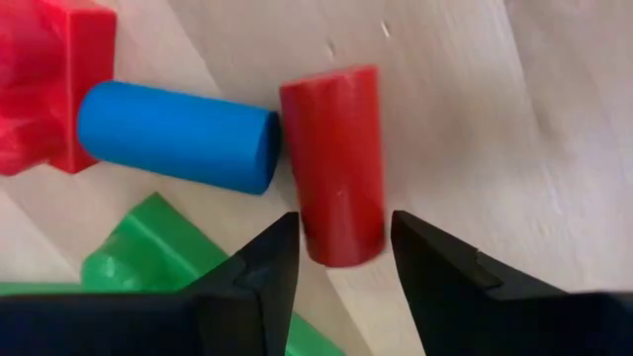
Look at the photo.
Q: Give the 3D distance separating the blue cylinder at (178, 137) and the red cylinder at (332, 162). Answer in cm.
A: Approximately 4.8 centimeters
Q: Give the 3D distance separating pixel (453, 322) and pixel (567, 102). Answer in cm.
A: Approximately 7.4 centimeters
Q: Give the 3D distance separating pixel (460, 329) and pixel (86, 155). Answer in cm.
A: Approximately 14.2 centimeters
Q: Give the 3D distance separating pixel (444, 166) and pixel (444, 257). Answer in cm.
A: Approximately 4.5 centimeters
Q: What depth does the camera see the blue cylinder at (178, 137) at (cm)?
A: Approximately 9.9 centimeters
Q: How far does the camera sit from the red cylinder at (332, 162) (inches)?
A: Approximately 3.7 inches
